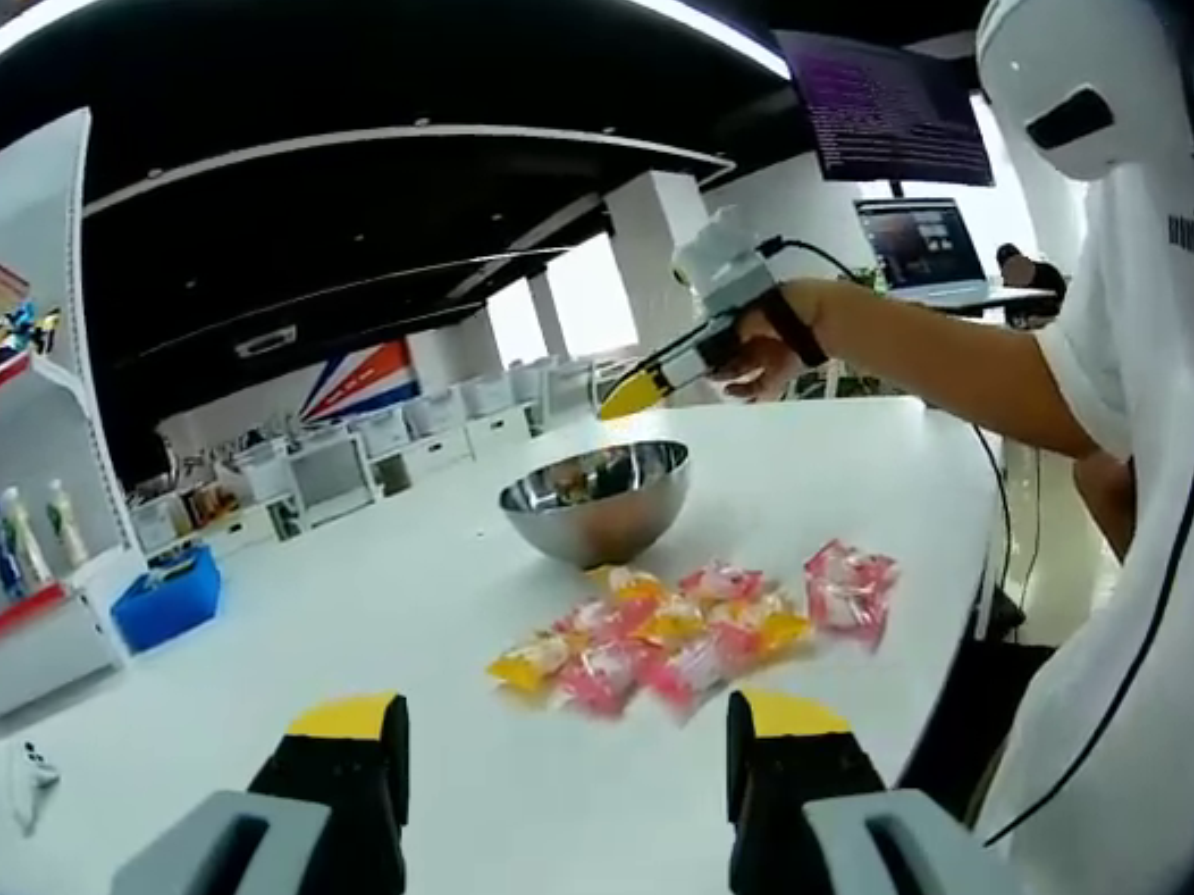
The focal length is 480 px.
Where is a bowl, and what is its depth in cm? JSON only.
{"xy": [595, 507], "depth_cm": 39.3}
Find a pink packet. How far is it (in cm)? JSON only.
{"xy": [847, 580], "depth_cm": 29.3}
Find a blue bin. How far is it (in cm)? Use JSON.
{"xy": [171, 598], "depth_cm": 56.2}
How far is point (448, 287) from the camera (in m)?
5.328
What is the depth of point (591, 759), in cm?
23.3
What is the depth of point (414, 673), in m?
0.365
